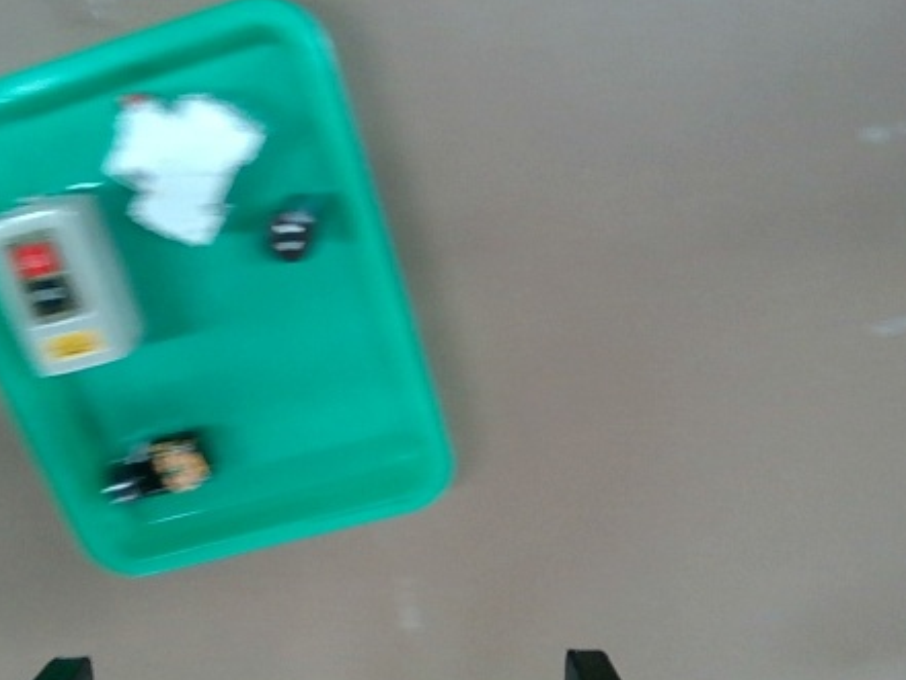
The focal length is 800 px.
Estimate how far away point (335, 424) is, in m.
0.546
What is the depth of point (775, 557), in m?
0.588
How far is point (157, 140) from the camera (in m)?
0.441
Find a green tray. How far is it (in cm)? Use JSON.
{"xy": [284, 358], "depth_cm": 52.8}
